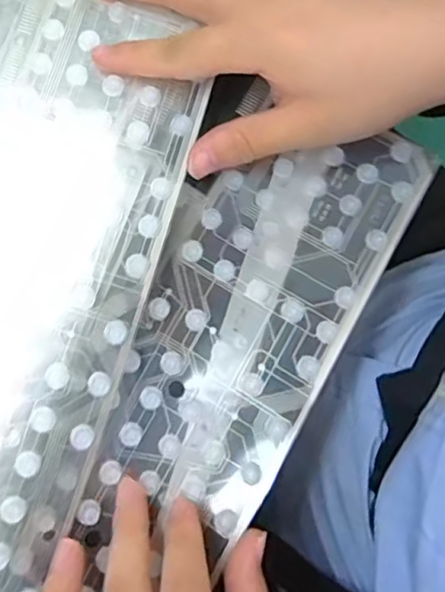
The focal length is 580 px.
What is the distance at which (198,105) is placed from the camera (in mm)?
270

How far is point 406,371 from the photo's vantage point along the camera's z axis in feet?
1.26

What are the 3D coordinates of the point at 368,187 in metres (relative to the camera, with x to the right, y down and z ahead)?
(0.074, -0.058, 0.303)

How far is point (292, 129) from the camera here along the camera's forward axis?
0.26 meters

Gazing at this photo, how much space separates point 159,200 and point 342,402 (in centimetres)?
19.8

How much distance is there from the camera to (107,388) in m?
0.27

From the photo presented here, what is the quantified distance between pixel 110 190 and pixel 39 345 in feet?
0.25

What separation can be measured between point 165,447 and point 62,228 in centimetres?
11.6

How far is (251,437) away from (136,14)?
0.696 ft

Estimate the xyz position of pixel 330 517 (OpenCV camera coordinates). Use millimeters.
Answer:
(62, 128, 405)

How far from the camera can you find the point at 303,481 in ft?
1.41

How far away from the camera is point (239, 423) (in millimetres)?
299

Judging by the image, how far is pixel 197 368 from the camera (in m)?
0.30

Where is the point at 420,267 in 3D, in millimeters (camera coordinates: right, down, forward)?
(140, -26, 444)

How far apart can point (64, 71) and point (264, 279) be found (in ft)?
0.47

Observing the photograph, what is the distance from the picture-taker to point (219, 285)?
0.30 meters

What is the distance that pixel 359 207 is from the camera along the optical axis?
0.994 ft
